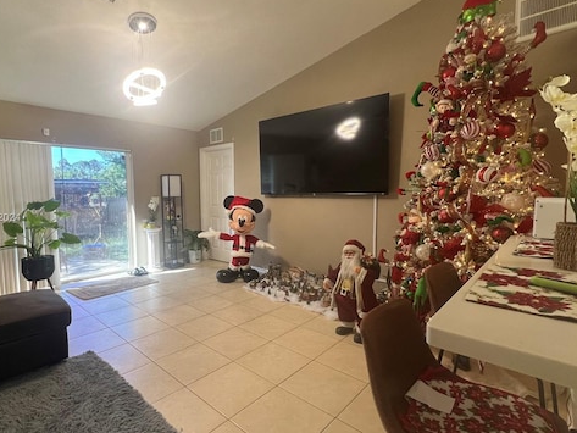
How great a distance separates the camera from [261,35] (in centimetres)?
302

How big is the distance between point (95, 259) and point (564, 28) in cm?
553

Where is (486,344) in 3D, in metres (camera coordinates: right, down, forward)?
(0.31, 0.21, 0.54)

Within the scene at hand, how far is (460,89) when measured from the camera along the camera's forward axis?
85.3 inches

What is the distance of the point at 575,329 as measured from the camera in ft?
1.95

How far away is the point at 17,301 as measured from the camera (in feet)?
6.42

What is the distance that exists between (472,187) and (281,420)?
6.14 feet

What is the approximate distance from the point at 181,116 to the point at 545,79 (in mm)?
4072

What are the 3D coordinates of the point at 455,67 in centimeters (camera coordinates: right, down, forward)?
(110, -101, 222)

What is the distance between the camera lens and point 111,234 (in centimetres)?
432

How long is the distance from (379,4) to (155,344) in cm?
358

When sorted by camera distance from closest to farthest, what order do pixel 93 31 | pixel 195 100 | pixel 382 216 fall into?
pixel 93 31 → pixel 382 216 → pixel 195 100

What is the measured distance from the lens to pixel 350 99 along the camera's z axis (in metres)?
3.49

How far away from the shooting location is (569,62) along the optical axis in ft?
8.26

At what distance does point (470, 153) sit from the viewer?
2.19 m

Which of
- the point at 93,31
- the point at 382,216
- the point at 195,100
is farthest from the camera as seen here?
the point at 195,100

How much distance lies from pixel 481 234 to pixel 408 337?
1404mm

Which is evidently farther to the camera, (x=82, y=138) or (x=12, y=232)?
(x=82, y=138)

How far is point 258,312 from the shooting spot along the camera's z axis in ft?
10.0

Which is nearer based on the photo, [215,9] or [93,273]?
[215,9]

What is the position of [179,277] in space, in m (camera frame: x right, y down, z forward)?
(-1.59, 0.88, 4.22)

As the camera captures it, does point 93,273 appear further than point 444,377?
Yes

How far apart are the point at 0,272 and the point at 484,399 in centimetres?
450
